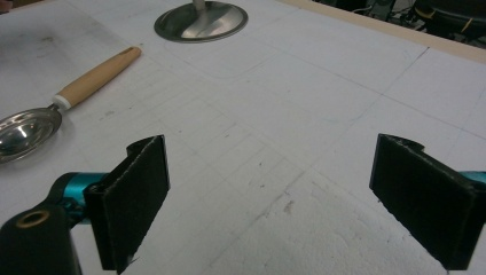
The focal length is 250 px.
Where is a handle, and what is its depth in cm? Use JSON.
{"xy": [76, 92], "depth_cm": 25.6}
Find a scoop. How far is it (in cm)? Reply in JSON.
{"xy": [28, 128], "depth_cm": 23.3}
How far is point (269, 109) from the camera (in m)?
0.244
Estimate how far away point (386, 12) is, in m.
1.460
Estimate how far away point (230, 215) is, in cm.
17.1
